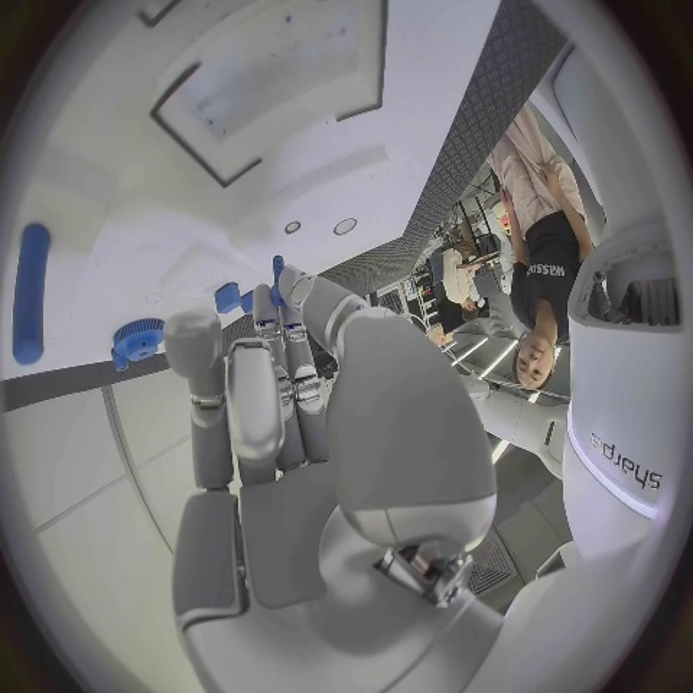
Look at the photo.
Of the surface at (446, 184) and the surface at (371, 243), the more distant from the viewpoint is the surface at (371, 243).
The camera sees the surface at (452, 249) at a depth of one hundred seventy-five centimetres.
The segment joining the surface at (371, 243) and the surface at (451, 147) has a length of thirteen centimetres.
The range from the camera to the surface at (451, 147) is eleven centimetres.
The surface at (378, 256) and the surface at (452, 249) are one hundred ninety-eight centimetres apart.
